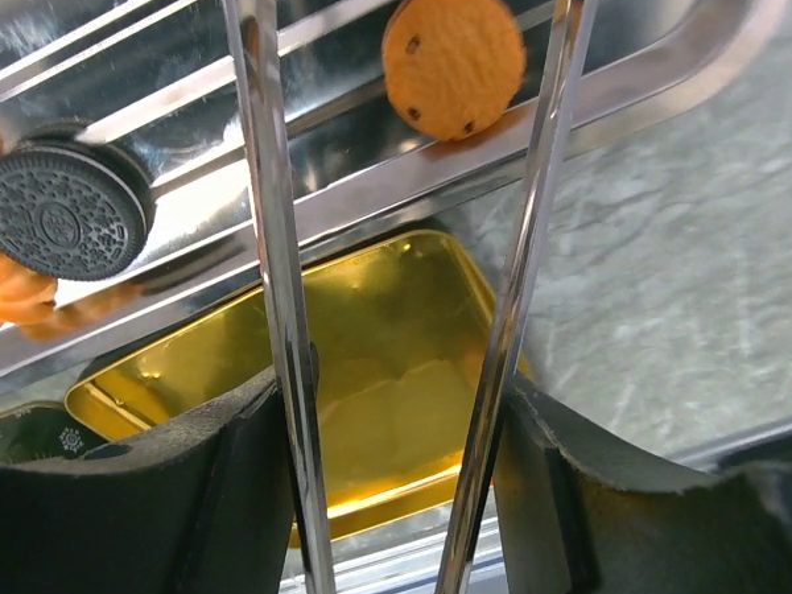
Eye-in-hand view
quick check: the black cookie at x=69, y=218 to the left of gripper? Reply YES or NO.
YES

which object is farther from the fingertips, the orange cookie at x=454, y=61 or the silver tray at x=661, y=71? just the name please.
silver tray

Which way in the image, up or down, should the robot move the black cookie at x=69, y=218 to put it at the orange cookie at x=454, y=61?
up

